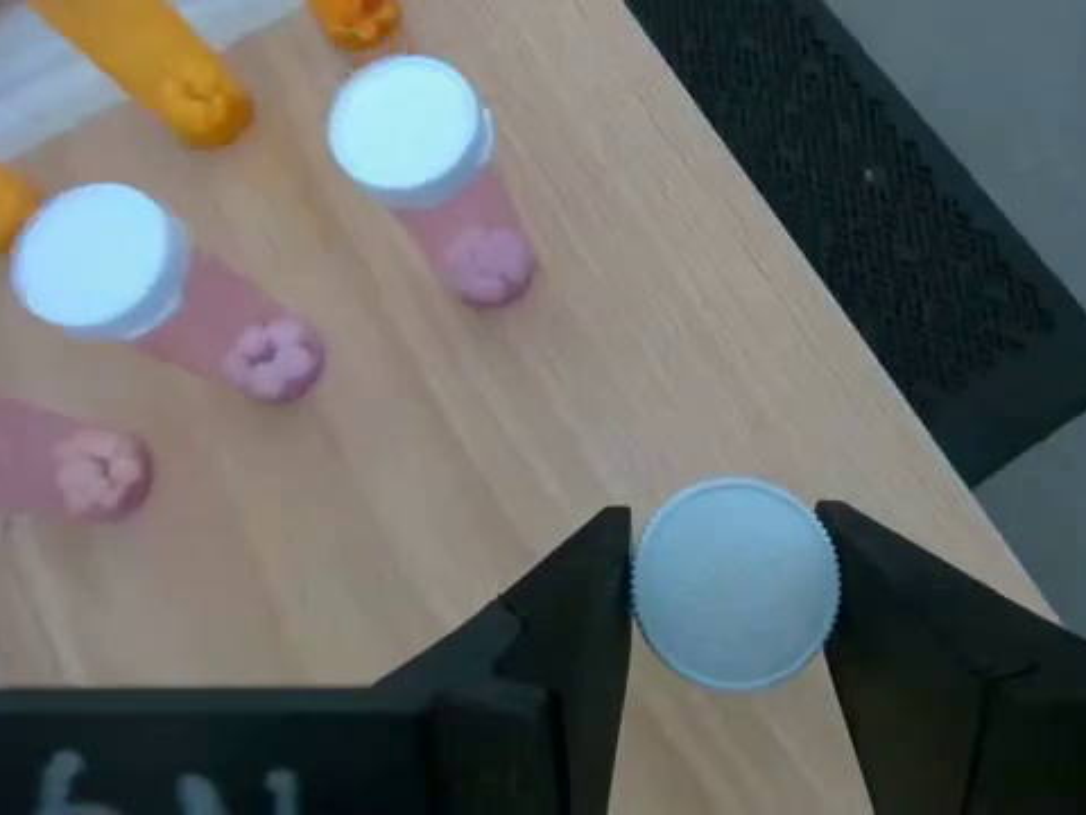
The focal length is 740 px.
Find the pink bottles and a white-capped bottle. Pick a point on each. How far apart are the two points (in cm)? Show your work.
Pink bottles: at (428, 168), depth: about 12.4 cm
White-capped bottle: at (734, 580), depth: about 9.1 cm
Offset in the image plane: about 7.8 cm
Depth offset = 12.4 - 9.1 = 3.3 cm
Total distance = sqrt(offset in the image plane^2 + depth offset^2) = sqrt(7.8^2 + 3.3^2) = 8.5 cm
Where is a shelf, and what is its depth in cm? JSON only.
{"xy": [600, 340], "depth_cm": 18.0}
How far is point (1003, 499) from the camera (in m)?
1.160
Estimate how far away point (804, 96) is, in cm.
66.3
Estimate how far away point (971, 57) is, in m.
1.275
